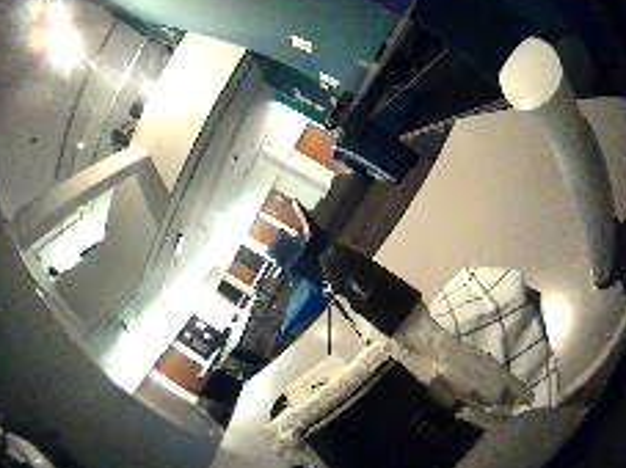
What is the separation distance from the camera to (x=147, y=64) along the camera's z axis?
2.722m

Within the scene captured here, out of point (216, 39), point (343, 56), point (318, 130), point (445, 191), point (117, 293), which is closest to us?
point (445, 191)

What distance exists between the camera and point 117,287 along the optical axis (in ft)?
10.860

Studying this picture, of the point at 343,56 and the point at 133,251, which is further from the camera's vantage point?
the point at 133,251

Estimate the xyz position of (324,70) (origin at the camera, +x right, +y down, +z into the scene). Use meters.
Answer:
(0.260, -2.343, 2.479)

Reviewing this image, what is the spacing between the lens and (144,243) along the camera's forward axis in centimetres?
331.7

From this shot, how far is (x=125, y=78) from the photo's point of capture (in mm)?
2583

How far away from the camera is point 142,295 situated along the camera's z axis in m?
3.742

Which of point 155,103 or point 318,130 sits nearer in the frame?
point 155,103

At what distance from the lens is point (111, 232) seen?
124.47 inches

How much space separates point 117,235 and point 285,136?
5038mm

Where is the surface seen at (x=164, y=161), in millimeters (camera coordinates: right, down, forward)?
(-2733, -1291, 3076)

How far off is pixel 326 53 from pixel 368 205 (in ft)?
8.549

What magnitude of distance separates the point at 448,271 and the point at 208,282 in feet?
22.064

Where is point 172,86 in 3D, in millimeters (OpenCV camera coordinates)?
(-2677, -2841, 2813)

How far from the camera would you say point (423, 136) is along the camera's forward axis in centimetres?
166.7

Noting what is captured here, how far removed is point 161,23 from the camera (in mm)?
2062

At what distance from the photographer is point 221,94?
117.85 inches

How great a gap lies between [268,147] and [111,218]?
14.797 ft

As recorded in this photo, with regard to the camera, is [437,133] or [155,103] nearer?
[437,133]

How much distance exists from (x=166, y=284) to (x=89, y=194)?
3.214 meters

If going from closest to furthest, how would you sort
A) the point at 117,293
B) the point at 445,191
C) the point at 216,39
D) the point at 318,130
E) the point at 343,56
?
the point at 445,191
the point at 343,56
the point at 216,39
the point at 117,293
the point at 318,130

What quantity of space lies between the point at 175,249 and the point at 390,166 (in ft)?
15.357
